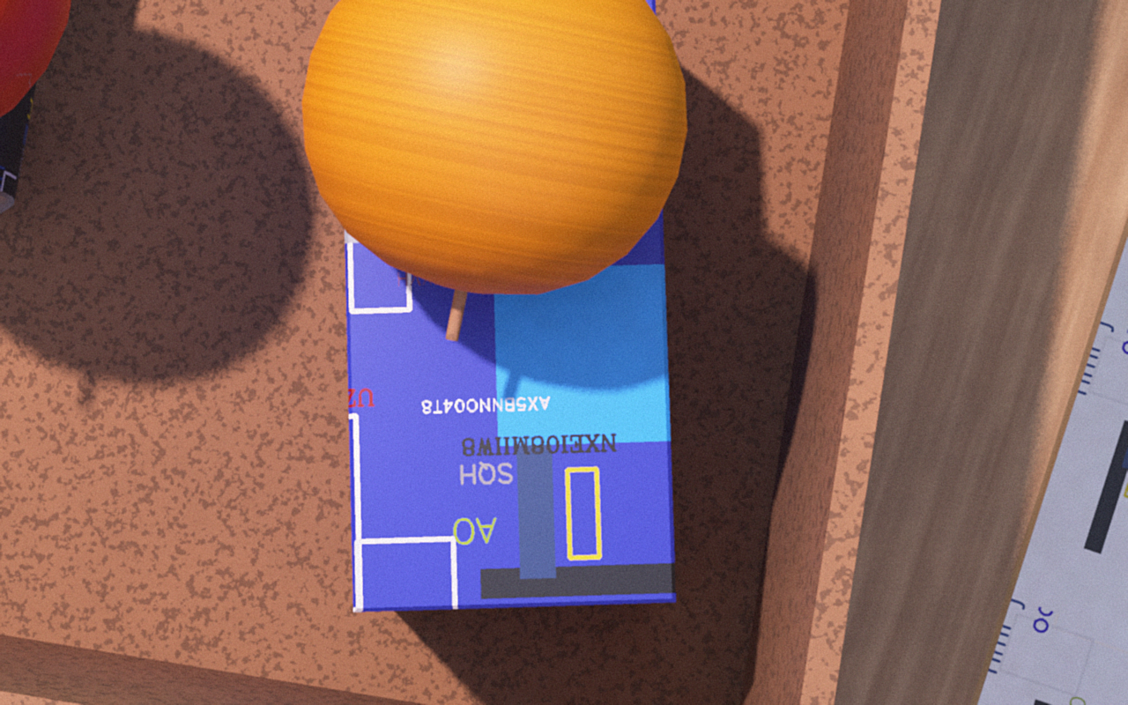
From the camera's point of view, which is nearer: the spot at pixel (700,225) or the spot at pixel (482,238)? The spot at pixel (482,238)
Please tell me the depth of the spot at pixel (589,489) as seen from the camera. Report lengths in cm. Around 45.0 cm
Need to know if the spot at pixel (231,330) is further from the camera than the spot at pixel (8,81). Yep
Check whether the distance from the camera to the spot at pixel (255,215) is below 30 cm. Nope
